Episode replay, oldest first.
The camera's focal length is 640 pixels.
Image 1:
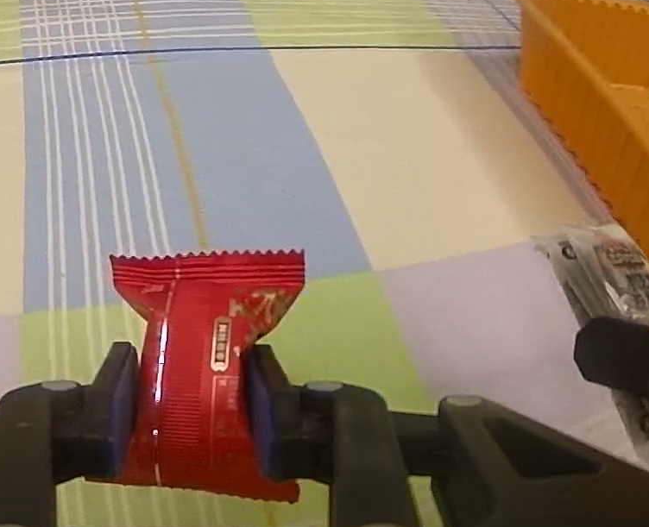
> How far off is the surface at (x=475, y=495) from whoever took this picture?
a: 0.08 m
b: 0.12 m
a
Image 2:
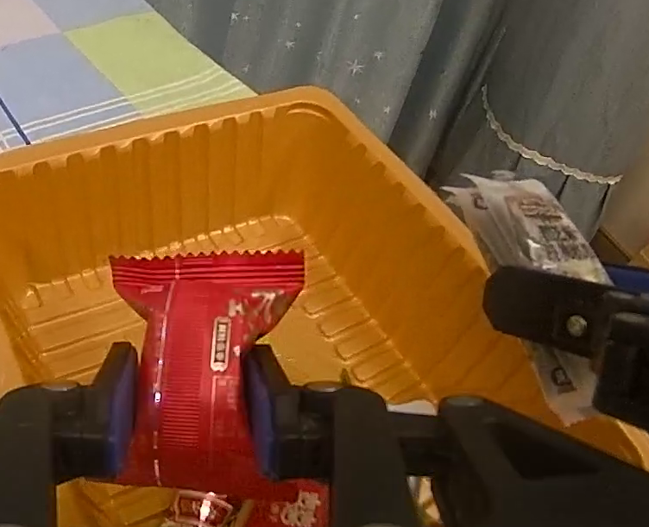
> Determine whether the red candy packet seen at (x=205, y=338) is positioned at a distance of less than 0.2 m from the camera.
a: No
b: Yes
b
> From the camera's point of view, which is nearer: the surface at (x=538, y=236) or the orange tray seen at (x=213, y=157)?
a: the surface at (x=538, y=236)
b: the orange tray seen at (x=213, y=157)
a
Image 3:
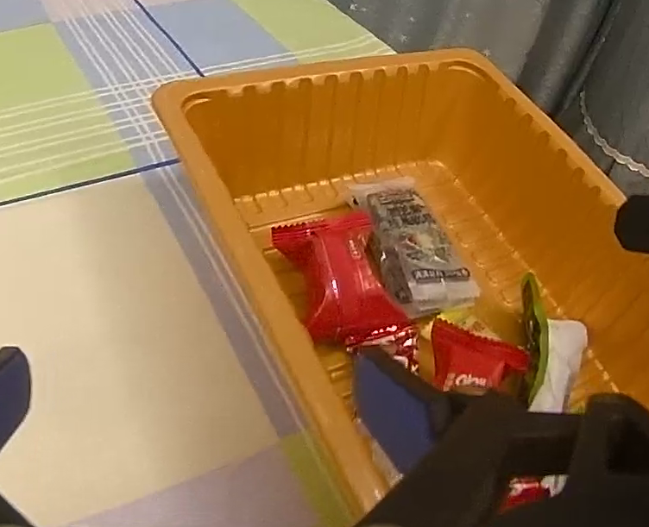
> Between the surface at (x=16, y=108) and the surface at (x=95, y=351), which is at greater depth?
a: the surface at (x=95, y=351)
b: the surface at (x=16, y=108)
b
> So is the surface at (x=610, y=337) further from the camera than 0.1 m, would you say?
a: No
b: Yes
b
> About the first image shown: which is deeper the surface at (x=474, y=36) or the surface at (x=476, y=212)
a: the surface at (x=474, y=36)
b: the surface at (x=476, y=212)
a
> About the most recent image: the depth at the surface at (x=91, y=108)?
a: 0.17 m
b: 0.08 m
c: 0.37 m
c
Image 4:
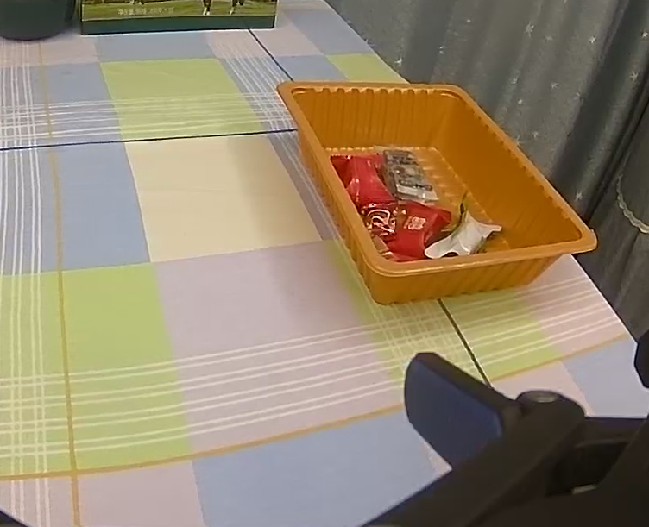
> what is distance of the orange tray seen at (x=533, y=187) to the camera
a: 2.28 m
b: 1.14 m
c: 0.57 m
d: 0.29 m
c
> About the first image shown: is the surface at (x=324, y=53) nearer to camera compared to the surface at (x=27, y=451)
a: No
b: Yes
a
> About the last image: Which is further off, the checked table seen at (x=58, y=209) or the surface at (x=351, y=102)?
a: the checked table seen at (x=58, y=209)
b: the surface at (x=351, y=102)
b
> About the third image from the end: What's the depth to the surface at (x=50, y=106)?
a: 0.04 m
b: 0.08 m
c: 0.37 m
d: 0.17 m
c
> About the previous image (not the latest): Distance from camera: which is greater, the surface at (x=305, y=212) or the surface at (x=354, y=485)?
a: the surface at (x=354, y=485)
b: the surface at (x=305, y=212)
b
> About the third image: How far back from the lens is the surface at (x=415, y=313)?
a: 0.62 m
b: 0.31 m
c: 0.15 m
b
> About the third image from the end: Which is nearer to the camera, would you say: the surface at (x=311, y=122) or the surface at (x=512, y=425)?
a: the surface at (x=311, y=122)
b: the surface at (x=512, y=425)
b
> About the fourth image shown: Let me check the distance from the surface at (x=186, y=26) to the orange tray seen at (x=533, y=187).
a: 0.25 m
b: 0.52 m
b
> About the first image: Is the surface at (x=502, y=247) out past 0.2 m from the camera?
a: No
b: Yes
b
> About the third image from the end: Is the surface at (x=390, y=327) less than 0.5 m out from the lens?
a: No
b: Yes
b
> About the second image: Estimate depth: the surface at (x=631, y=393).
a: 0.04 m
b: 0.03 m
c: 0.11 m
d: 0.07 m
c
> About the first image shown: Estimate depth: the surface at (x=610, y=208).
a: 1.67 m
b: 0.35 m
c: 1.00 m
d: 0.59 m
b
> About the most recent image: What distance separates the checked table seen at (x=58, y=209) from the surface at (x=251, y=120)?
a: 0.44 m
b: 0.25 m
b
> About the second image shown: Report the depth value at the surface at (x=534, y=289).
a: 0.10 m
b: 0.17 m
b
